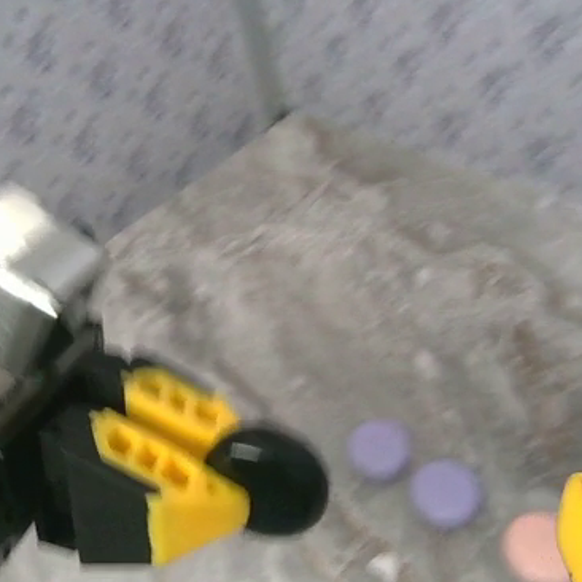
How much should the hand move in the plane normal to the approach direction to point right at the pink disc at (531, 550), in m? Answer in JSON. Count right and up as positive. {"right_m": 0.184, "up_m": -0.260}
Could you estimate how far the case at (269, 481) is from the fingertips of the gripper, in m? Answer in JSON. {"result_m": 0.138}
Would a 0.5 m advance of the TCP along its approach vector fall short of the pink disc at (531, 550)? Answer in JSON. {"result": false}
